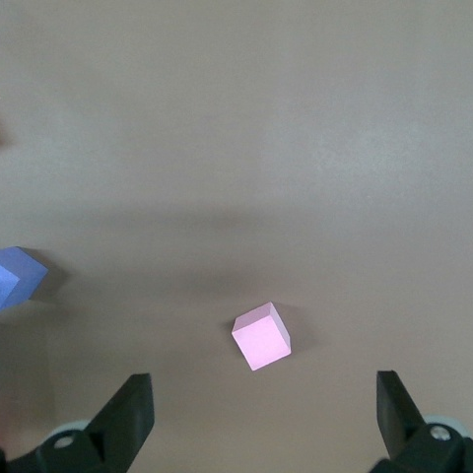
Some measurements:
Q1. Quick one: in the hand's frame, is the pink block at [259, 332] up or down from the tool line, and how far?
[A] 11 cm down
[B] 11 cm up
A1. [A]

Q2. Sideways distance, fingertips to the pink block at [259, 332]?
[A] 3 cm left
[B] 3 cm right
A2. [A]

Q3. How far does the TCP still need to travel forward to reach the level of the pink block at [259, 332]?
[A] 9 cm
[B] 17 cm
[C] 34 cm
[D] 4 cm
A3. [C]

